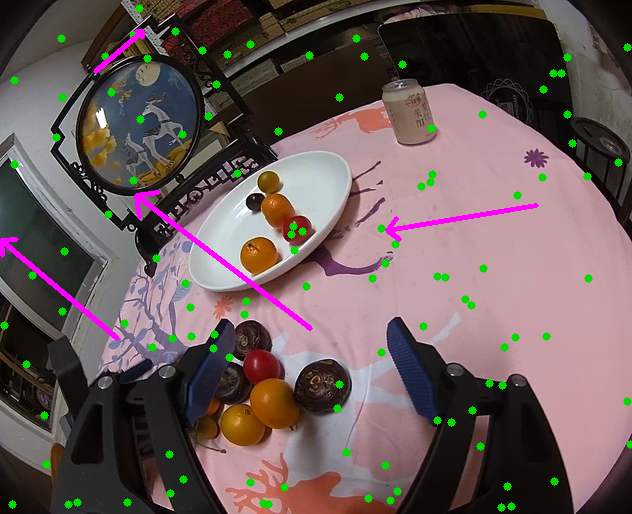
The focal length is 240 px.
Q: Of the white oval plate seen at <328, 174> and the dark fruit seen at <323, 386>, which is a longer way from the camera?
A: The white oval plate
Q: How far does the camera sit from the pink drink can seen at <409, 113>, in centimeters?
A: ~26.6 centimeters
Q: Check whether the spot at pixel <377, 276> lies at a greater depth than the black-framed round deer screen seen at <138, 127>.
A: No
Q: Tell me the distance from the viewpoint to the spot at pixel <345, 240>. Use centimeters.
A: ~25.2 centimeters
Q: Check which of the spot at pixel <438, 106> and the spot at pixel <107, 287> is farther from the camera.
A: The spot at pixel <107, 287>
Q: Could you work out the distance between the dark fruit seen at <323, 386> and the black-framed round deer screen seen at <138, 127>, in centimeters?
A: ~53.8 centimeters
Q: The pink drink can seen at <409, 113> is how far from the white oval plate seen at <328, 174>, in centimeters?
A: ~14.6 centimeters
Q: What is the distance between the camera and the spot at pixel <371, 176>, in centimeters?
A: ~29.8 centimeters
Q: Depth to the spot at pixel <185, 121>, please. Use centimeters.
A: ~38.0 centimeters
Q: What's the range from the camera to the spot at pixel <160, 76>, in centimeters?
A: ~30.2 centimeters
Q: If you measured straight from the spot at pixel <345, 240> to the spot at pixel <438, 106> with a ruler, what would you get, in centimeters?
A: ~34.2 centimeters
